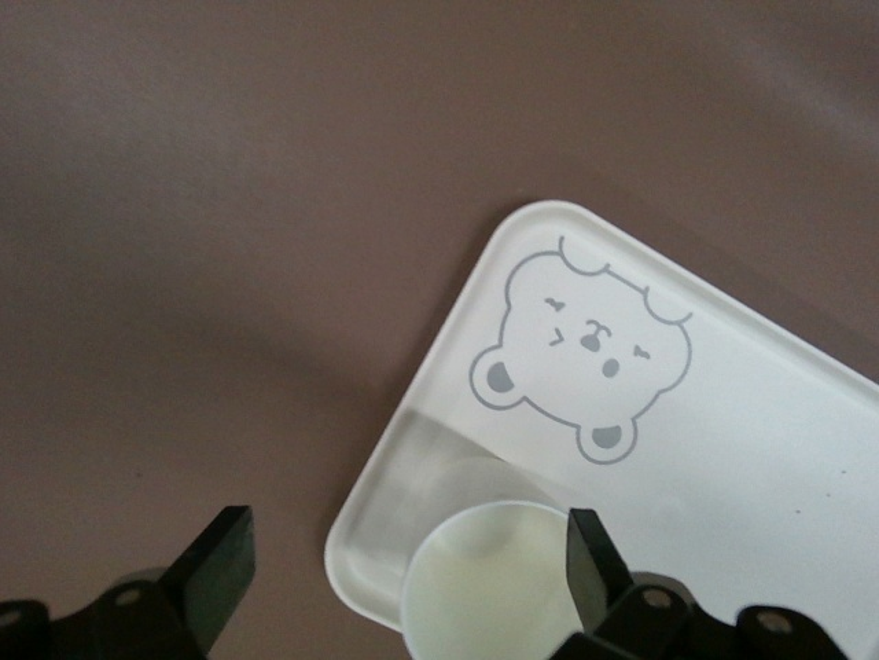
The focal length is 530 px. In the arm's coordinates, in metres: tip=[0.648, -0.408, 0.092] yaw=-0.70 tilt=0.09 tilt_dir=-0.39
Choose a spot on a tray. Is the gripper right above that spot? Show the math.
Tray: pixel (651, 404)
Going straight down, the gripper lands at: (405, 452)
Error right in the picture ≈ 0.124 m
Error up in the picture ≈ 0.018 m
Picture right, in the arm's axes = (cos(yaw), sin(yaw)) = (cos(-0.70), sin(-0.70)) = (0.765, -0.644)
Picture up, in the arm's axes = (-sin(yaw), cos(yaw)) = (0.644, 0.765)
Move = error right × picture right + error up × picture up = 0.124 × (0.765, -0.644) + 0.018 × (0.644, 0.765) = (0.106, -0.066) m
Goal = tip + move = (0.648, -0.408) + (0.106, -0.066) = (0.754, -0.474) m
Length of the move = √(0.106² + (-0.066)²) = 0.125 m
Lined up (within 0.02 m)? 0.125 ≥ 0.02, so no
